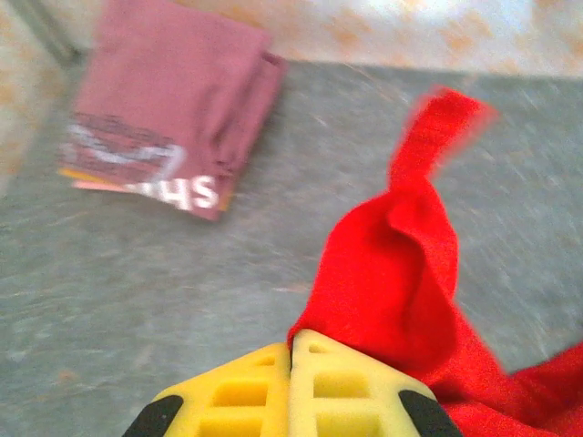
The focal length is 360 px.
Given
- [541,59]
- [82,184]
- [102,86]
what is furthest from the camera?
[541,59]

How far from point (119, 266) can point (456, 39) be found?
18.86 inches

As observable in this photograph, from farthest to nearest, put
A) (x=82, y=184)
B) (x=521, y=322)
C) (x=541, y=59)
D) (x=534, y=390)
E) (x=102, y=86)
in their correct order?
(x=541, y=59) → (x=82, y=184) → (x=102, y=86) → (x=521, y=322) → (x=534, y=390)

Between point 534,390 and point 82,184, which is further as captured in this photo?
point 82,184

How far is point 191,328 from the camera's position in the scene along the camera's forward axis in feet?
1.142

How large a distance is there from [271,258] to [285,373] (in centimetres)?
30.1

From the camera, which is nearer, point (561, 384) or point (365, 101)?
point (561, 384)

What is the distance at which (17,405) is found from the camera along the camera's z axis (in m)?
0.331

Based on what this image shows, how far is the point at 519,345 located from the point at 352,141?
0.265 m

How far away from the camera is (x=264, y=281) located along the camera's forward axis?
1.186 ft

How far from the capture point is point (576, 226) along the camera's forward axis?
359 mm

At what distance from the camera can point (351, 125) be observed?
43.4cm

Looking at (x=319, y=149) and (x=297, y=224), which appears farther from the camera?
(x=319, y=149)

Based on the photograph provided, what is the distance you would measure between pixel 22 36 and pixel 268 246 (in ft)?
1.523

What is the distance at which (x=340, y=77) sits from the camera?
467 mm

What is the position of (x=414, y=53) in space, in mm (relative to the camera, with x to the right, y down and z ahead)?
(165, -216, 462)

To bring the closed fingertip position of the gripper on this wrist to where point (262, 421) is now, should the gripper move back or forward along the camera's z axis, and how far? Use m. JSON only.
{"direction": "back", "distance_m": 0.036}

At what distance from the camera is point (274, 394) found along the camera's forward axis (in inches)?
2.54

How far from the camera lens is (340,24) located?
0.449 m

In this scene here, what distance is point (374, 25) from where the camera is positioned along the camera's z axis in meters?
0.443

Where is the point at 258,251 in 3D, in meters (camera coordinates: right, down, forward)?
(-0.030, 0.034, 0.375)

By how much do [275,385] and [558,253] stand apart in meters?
0.390

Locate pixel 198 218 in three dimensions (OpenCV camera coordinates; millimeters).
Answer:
(-99, -2, 398)

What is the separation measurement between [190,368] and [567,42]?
0.553m

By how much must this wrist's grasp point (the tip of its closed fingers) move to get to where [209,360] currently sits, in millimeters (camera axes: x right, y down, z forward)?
(-74, 97, 241)

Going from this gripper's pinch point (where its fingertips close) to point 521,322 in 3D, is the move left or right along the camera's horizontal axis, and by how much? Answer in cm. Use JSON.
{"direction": "right", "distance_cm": 21.4}

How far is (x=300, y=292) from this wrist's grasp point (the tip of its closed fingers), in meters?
0.264
